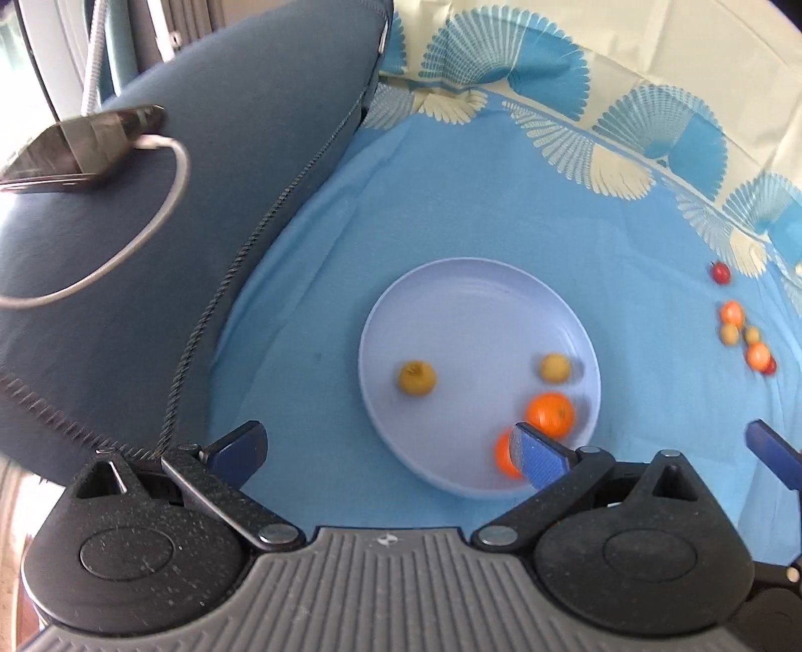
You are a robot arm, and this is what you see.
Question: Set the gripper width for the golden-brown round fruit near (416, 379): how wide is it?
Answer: 3 cm.

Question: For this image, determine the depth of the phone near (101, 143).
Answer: 16 cm.

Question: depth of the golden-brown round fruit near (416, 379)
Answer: 26 cm.

